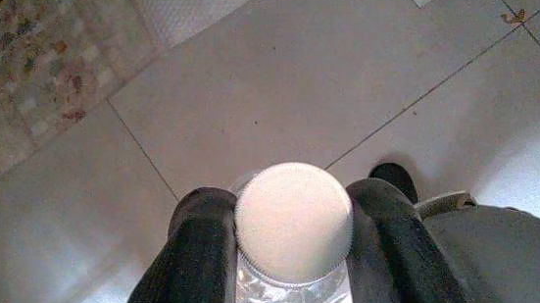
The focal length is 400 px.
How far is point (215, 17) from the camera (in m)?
0.649
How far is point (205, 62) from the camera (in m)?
0.662
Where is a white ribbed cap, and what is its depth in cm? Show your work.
Position in the image: (293, 210)
Opposite edges: (294, 163), (294, 282)
Size in the image = 282 - 163 = 119 px
Real size ≈ 2.7 cm
Depth = focal length * real size / size in the image = 400 * 2.7 / 119 = 9.1 cm
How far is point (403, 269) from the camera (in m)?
0.064
